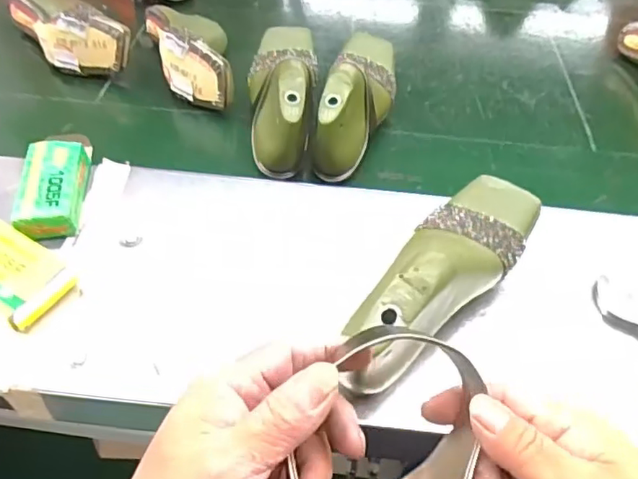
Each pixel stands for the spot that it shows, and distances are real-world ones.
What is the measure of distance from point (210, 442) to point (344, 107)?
412 mm

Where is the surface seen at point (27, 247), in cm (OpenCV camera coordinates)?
(-24.9, 0.7, 48.0)

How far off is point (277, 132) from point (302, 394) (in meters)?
0.38

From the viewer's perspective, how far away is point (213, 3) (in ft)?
2.91

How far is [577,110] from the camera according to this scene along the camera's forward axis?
0.76 metres

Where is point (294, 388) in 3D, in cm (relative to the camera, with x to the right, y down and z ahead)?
(-1.1, 6.6, 25.0)

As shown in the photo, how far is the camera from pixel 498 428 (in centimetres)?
26.7

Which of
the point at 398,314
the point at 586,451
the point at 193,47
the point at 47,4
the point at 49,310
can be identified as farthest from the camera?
the point at 47,4

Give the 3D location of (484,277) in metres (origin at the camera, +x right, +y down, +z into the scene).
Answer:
(0.129, 0.029, 0.437)

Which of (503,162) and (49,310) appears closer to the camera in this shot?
(49,310)

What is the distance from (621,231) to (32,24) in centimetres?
75.7

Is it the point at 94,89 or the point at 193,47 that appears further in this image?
the point at 94,89

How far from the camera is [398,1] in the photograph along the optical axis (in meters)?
0.93

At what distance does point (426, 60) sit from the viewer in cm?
81.9

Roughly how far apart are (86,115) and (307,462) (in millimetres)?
631

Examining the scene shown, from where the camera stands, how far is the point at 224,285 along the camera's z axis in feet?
1.68

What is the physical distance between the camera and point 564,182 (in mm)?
648

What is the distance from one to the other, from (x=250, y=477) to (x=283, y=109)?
406mm

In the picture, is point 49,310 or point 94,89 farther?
point 94,89

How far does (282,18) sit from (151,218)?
475 mm

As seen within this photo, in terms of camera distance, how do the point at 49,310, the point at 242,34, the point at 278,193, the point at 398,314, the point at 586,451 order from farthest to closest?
the point at 242,34
the point at 278,193
the point at 49,310
the point at 398,314
the point at 586,451

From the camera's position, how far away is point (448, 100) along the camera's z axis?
753 millimetres

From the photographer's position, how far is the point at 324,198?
54.7 cm
